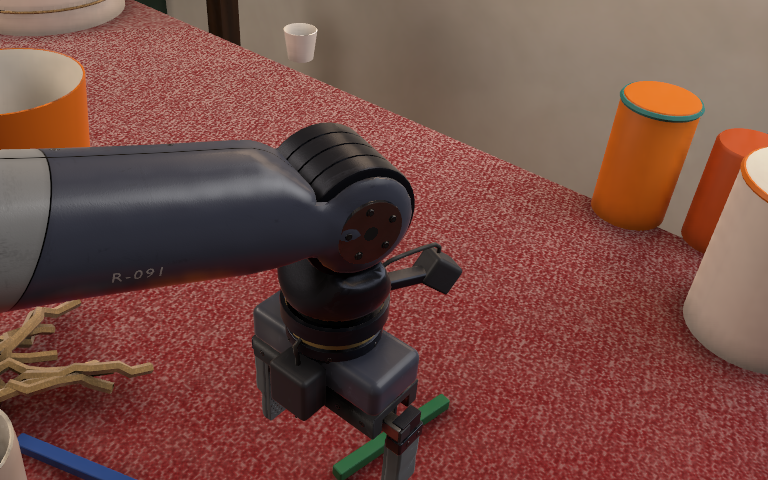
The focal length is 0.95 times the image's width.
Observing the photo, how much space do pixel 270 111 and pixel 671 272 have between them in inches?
28.59

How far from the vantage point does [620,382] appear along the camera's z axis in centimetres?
83.8

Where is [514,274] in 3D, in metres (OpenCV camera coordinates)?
(0.176, 0.046, 0.983)

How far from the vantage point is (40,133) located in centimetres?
87.8

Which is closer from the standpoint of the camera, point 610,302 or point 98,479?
point 98,479

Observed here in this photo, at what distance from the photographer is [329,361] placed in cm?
45.2

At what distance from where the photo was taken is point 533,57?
6.860ft

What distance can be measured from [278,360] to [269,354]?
1.63 inches

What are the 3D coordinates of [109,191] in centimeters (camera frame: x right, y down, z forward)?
(-11.9, -2.1, 31.6)

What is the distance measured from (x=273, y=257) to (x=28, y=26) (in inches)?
54.47

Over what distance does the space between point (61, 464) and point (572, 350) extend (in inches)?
22.38

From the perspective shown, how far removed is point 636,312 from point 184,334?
0.564 meters

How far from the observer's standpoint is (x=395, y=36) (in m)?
2.380

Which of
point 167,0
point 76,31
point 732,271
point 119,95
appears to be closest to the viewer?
point 732,271

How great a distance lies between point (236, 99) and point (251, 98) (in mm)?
27

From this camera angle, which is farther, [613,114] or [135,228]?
[613,114]

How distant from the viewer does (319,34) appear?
2.596 m

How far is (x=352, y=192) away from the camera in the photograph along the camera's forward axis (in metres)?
0.376

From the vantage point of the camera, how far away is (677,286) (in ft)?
3.228

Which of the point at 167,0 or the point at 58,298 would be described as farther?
the point at 167,0

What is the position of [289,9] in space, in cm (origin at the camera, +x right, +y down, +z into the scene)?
(-34.2, -83.3, 263.7)

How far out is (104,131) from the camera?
121.6 centimetres

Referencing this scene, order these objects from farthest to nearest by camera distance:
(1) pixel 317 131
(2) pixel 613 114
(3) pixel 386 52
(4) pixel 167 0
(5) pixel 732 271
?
(4) pixel 167 0
(3) pixel 386 52
(2) pixel 613 114
(5) pixel 732 271
(1) pixel 317 131
